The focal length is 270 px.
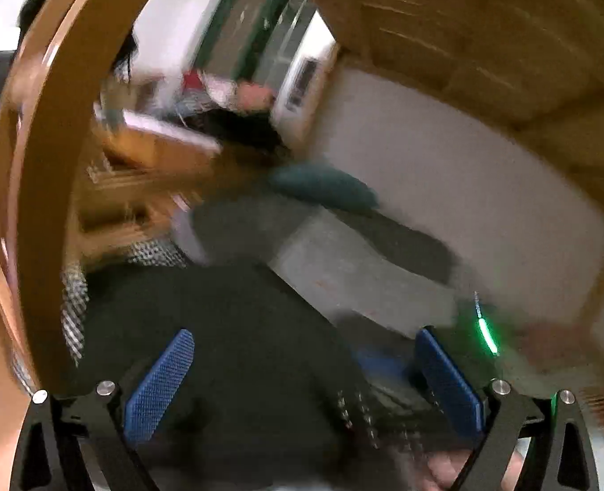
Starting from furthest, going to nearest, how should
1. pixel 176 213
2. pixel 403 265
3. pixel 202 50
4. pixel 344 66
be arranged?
pixel 202 50, pixel 344 66, pixel 403 265, pixel 176 213

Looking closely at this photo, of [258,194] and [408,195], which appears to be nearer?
[258,194]

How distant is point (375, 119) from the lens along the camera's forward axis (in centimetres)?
119.1

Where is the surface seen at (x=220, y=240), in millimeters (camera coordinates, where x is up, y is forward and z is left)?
(14, 681, 208)

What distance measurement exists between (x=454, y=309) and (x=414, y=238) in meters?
0.418

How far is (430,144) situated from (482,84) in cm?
44.2

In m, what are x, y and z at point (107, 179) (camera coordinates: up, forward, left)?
(0.144, 0.464, 0.415)

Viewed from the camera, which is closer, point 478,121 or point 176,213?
point 176,213

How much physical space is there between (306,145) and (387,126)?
16.83 inches

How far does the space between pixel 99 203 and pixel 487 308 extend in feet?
5.330

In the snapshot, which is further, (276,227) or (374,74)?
(374,74)

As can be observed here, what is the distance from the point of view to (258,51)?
1511mm

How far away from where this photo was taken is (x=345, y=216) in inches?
40.86

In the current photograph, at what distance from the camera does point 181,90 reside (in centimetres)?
146.8

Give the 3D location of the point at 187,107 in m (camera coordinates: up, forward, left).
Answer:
(0.627, 1.053, 0.519)

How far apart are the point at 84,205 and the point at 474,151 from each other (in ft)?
4.713

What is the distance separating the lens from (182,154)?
89.9 cm

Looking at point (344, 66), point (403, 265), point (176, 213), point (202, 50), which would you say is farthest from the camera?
point (202, 50)

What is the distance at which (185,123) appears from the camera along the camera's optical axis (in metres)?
0.973

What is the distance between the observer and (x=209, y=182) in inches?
31.09

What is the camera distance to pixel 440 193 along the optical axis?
1164 millimetres

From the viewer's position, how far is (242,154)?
0.971m

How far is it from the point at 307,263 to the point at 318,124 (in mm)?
880
